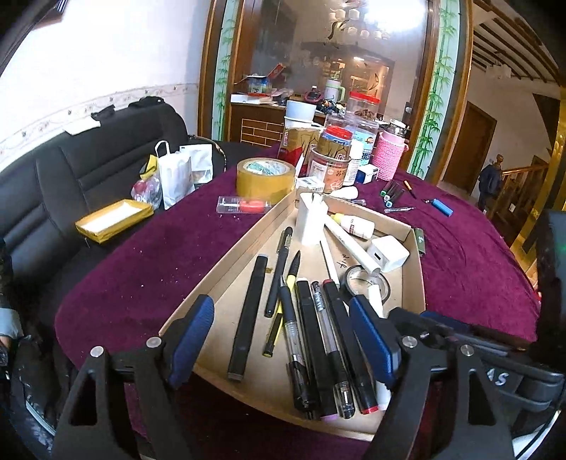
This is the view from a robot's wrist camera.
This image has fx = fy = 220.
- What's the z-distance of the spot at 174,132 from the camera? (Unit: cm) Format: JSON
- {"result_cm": 113.3}
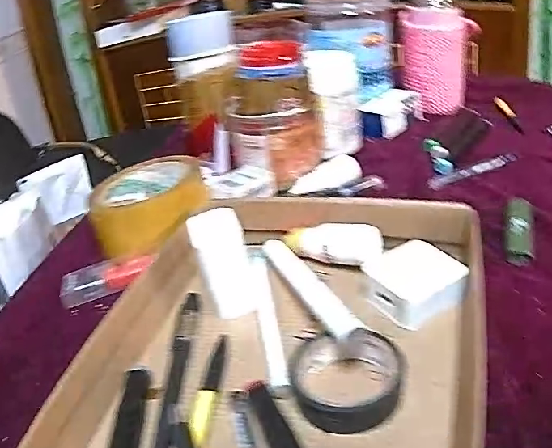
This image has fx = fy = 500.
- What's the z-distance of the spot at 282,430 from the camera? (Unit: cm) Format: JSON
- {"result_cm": 21.7}
